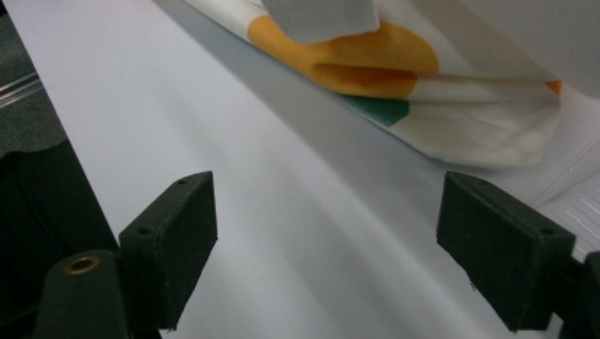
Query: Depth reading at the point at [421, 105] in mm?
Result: 152 mm
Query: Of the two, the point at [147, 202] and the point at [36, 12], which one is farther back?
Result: the point at [36, 12]
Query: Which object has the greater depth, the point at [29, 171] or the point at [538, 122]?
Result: the point at [29, 171]
